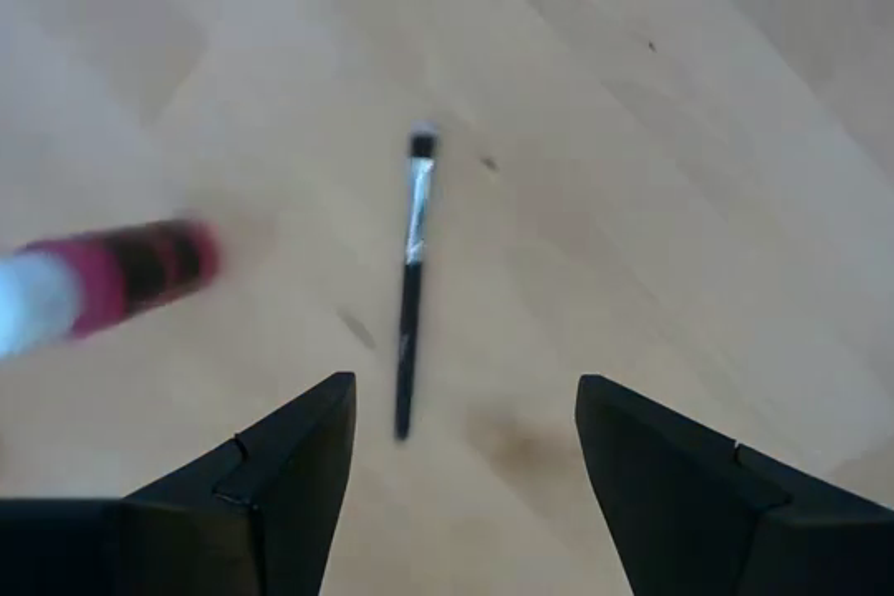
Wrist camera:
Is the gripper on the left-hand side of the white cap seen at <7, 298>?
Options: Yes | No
No
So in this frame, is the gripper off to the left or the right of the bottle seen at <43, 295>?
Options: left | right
right
